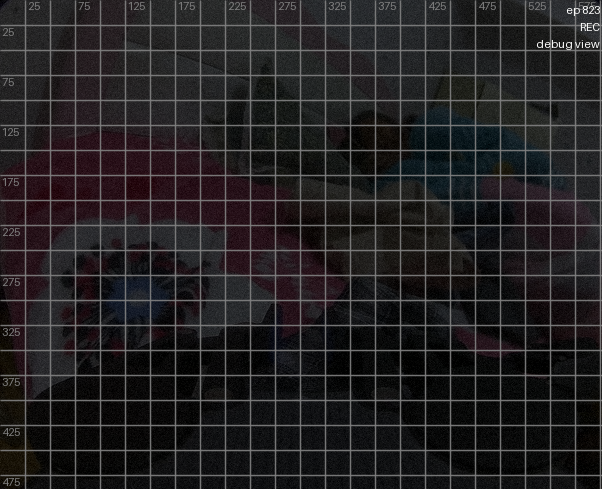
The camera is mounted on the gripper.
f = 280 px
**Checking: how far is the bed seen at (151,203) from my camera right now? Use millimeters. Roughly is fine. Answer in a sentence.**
The bed seen at (151,203) is at a depth of 259 millimetres.

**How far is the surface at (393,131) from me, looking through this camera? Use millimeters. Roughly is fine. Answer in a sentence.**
The image puts the surface at (393,131) at a depth of 935 millimetres.

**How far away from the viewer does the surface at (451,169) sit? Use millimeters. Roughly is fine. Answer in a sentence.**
The surface at (451,169) is at a depth of 586 millimetres.

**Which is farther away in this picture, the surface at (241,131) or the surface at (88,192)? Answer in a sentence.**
Of the surface at (241,131) and the surface at (88,192), the one with the larger depth is the surface at (241,131).

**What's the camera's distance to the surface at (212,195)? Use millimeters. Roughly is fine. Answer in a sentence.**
From the look of it, the surface at (212,195) is 367 millimetres from the camera.

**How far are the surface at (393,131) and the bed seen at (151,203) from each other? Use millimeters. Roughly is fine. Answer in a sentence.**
From the surface at (393,131) to the bed seen at (151,203) it is 917 millimetres.

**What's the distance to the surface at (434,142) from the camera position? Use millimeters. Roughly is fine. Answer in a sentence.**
The depth of the surface at (434,142) is 647 millimetres.

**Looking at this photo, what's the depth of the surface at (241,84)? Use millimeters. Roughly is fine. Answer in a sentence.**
The surface at (241,84) has a depth from the camera of 612 millimetres.

